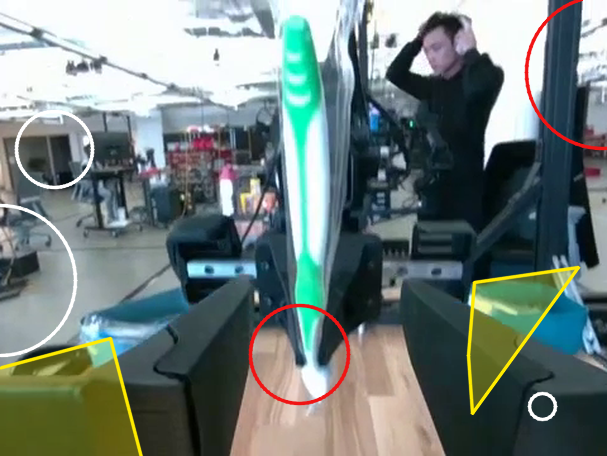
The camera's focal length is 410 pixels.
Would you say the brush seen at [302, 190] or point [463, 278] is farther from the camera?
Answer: Point [463, 278].
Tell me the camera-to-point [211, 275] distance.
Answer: 263 millimeters.
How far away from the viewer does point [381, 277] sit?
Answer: 239 millimeters.
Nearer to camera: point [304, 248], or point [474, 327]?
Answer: Point [474, 327].
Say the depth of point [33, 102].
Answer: 5123 millimeters.
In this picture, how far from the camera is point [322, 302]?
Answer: 156 millimeters.
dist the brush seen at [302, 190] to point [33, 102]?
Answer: 6287 millimeters.
